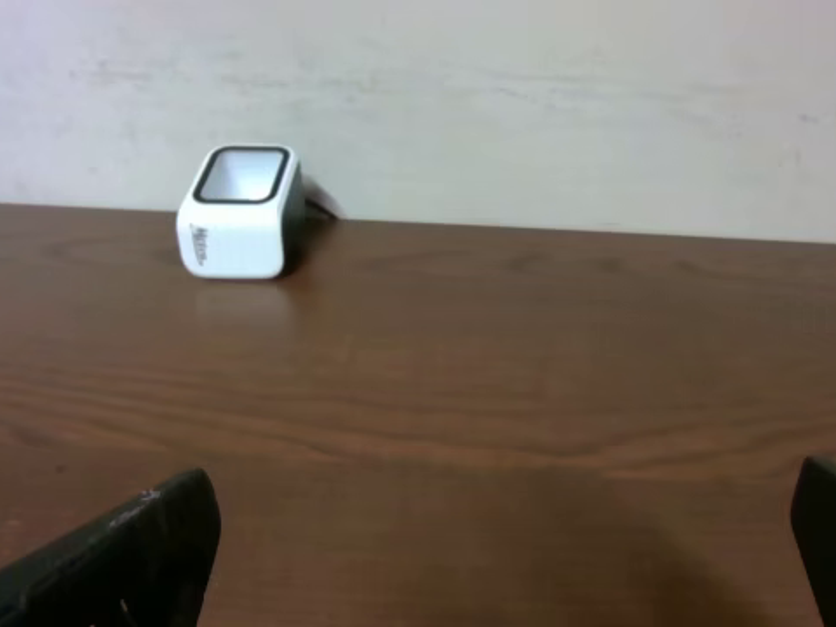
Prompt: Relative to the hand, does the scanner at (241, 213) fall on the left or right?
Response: Confirmed: left.

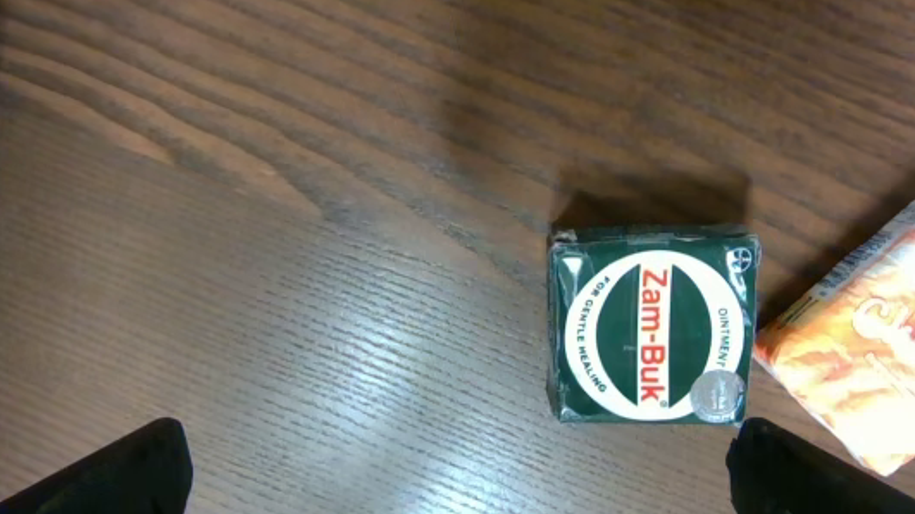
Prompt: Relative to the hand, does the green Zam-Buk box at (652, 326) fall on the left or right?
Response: Confirmed: right.

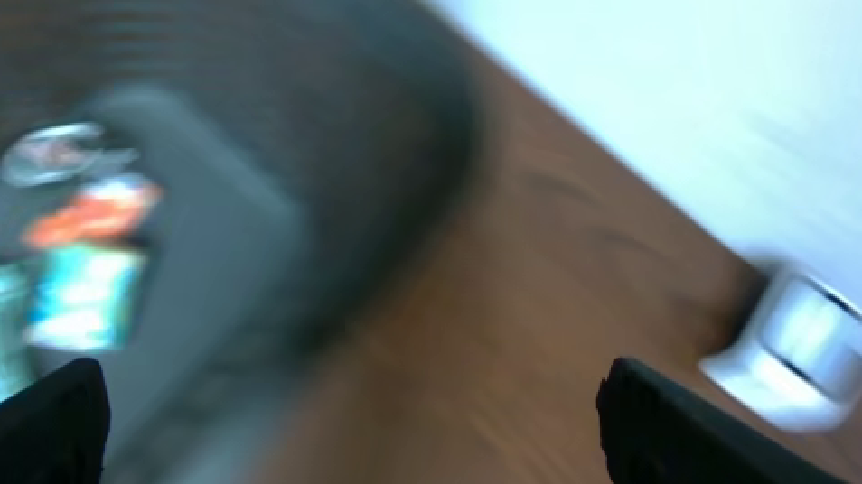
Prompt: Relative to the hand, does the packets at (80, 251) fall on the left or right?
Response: Confirmed: left.

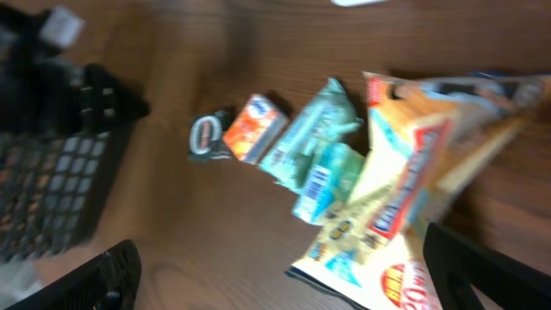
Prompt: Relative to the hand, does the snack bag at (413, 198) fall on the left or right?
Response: Confirmed: right.

